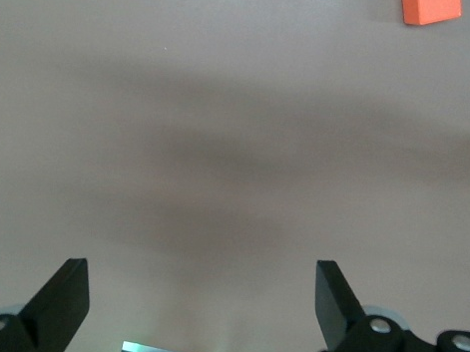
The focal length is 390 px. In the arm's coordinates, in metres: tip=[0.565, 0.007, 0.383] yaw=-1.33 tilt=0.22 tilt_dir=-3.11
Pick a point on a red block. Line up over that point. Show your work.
Red block: pixel (431, 1)
Going straight down, the gripper lands at: (232, 83)
Gap right in the picture ≈ 0.240 m
Gap up in the picture ≈ 0.105 m
Picture right, in the arm's axes = (cos(yaw), sin(yaw)) = (cos(-1.33), sin(-1.33)) = (0.238, -0.971)
Picture up, in the arm's axes = (-sin(yaw), cos(yaw)) = (0.971, 0.238)
Move = gap right × picture right + gap up × picture up = 0.240 × (0.238, -0.971) + 0.105 × (0.971, 0.238) = (0.159, -0.208) m
Goal = tip + move = (0.565, 0.007) + (0.159, -0.208) = (0.724, -0.201) m
Length of the move = √(0.159² + (-0.208)²) = 0.262 m
Lined up before moving (within 0.02 m)? 0.262 ≥ 0.02, so no
